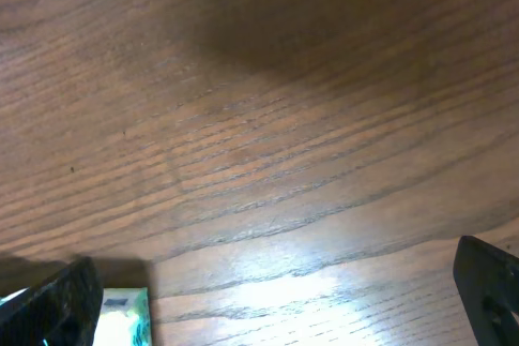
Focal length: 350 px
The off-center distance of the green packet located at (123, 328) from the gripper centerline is 7.4 cm left.
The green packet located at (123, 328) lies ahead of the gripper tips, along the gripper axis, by 5.1 cm.
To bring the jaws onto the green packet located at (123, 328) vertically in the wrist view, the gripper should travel 8.5 cm down.
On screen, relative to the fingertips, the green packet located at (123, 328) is lower.
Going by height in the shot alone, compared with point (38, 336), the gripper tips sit higher.
